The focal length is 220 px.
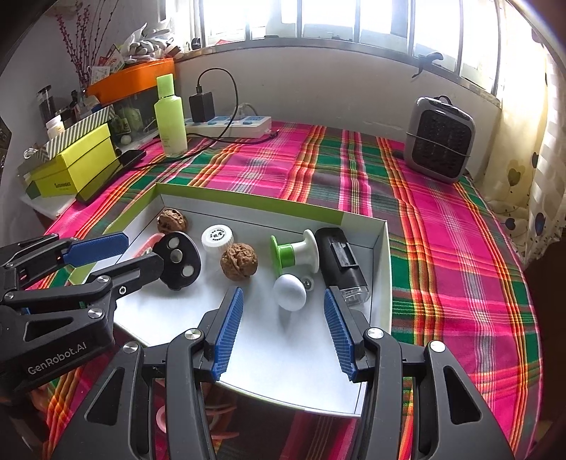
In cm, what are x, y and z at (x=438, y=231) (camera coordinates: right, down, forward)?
(18.5, -0.7, 20.7)

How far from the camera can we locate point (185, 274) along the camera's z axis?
6.23 inches

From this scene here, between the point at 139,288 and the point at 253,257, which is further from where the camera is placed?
the point at 253,257

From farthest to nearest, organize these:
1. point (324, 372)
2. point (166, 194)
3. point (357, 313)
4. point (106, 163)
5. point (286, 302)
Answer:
point (106, 163)
point (166, 194)
point (286, 302)
point (324, 372)
point (357, 313)

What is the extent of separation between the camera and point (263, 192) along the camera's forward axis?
249mm

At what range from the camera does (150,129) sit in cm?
47.9

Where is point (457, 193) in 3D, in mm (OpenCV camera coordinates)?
(294, -73, 271)

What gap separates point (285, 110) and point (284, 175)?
342mm

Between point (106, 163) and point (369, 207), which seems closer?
point (369, 207)

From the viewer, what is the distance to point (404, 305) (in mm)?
148

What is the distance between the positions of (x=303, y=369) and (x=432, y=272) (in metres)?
0.15

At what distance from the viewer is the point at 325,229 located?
176mm

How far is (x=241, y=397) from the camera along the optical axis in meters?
0.11

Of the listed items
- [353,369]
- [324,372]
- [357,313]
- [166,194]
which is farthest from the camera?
[166,194]

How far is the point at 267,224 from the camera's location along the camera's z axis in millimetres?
204

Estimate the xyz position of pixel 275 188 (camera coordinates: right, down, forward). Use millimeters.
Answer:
(-7, -59, 257)

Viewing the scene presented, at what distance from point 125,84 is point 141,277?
21.52 inches

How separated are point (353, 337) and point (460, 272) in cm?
18.2

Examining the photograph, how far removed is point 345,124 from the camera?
0.49m

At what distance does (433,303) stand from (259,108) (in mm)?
581

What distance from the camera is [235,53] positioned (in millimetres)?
416

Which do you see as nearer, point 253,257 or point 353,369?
point 353,369

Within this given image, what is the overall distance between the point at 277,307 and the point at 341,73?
53.2 cm
